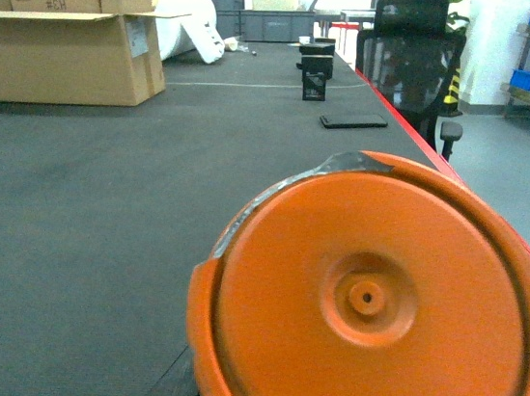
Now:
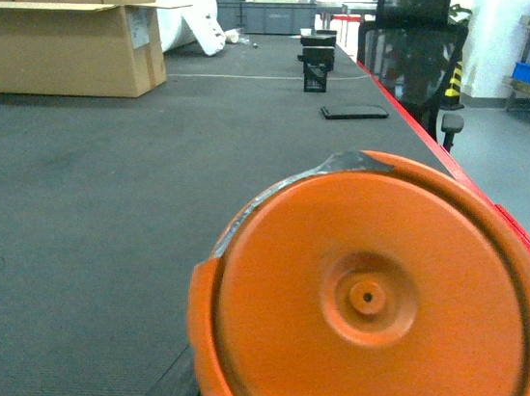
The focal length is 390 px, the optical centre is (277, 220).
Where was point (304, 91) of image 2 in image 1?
[303, 99]
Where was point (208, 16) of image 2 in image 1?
[207, 25]
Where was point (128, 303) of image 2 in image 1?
[124, 319]
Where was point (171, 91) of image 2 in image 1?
[170, 99]
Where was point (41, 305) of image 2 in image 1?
[34, 322]
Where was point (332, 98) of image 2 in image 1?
[331, 107]
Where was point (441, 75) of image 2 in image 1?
[439, 82]
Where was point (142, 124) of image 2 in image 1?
[140, 134]
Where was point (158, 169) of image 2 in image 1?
[156, 179]
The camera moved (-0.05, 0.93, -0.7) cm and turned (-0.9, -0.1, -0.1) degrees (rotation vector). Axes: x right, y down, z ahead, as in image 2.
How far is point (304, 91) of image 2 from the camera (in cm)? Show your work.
Match in image 1: (303, 99)
Lens distortion: small
With the camera's turn undone = (303, 99) rotated by (0.9, 0.1, 0.1) degrees = (304, 92)
Disparity in y = 92 - 91 = 1 px, too small to triangulate
Estimated depth: about 126.4 cm
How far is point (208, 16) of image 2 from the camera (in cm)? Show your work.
Match in image 1: (207, 25)
Lens distortion: small
With the camera's turn undone = (207, 25) rotated by (0.9, 0.1, 0.1) degrees = (207, 17)
Disparity in x = 207 - 208 = -1 px, too small to triangulate
Estimated depth: about 193.5 cm
